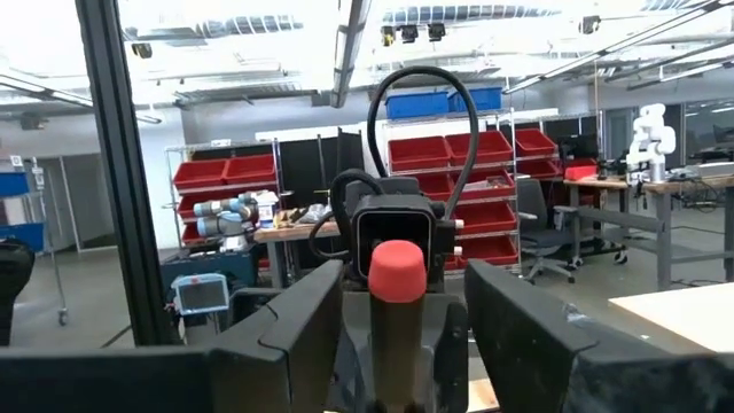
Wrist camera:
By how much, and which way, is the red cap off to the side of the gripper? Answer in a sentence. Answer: My estimate is 0.3 centimeters left.
